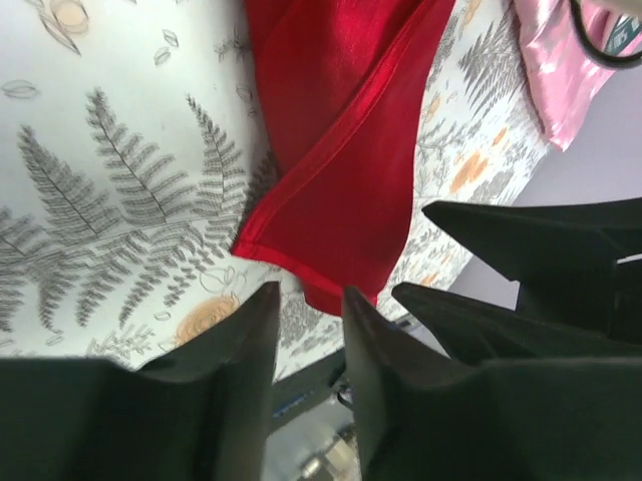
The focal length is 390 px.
<question>In this picture, how far from the camera is the spot at pixel x=135, y=70?
[A] 21 centimetres [B] 6 centimetres [C] 11 centimetres</question>
<answer>C</answer>
<question>depth check: the spot at pixel x=319, y=92 vs the spot at pixel x=493, y=297, which is farther
[A] the spot at pixel x=319, y=92 [B] the spot at pixel x=493, y=297</question>
<answer>B</answer>
<question>Tell me the distance between the camera and the spot at pixel x=528, y=199.
[A] 71 centimetres [B] 39 centimetres</question>
<answer>A</answer>
<question>Between the spot at pixel x=385, y=250 and the spot at pixel x=418, y=447, which is nearer the lens?
[A] the spot at pixel x=385, y=250 [B] the spot at pixel x=418, y=447</question>
<answer>B</answer>
<question>how far away is the spot at pixel x=217, y=100 from the camera in this shot
[A] 56 centimetres [B] 13 centimetres [C] 27 centimetres [D] 115 centimetres</question>
<answer>B</answer>
